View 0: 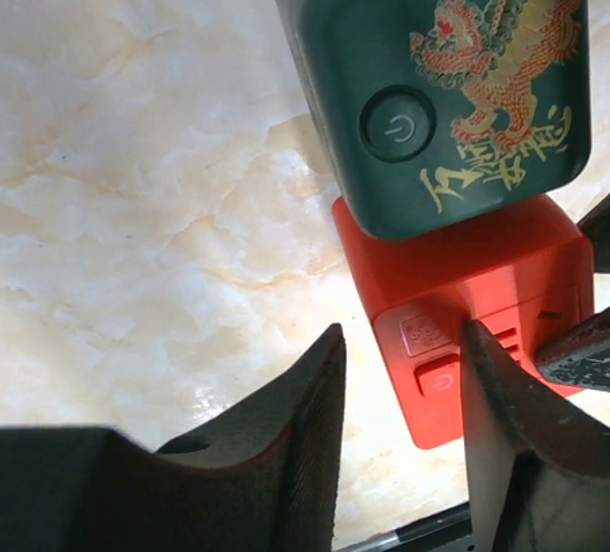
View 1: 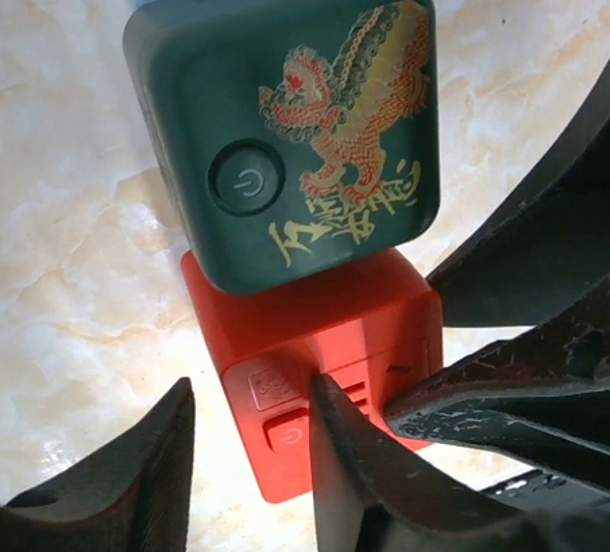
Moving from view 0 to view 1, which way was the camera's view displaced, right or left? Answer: Right.
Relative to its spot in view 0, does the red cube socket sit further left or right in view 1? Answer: Left.
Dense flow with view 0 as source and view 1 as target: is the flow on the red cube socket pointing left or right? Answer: Left.
